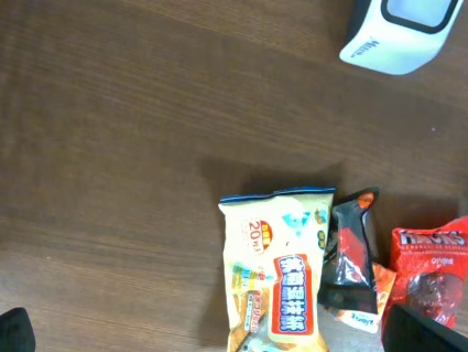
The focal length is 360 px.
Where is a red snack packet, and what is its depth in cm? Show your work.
Location: (428, 252)
Endpoints: (391, 263), (467, 271)
Apparent span = sqrt((467 - 391)^2 + (271 - 263)^2) = 76 px
True span: about 8.7 cm
Distance = focal length * true span / apparent span = 360 * 8.7 / 76 = 41.2 cm
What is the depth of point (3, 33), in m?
0.358
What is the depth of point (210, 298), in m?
0.408
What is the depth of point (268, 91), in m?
0.398
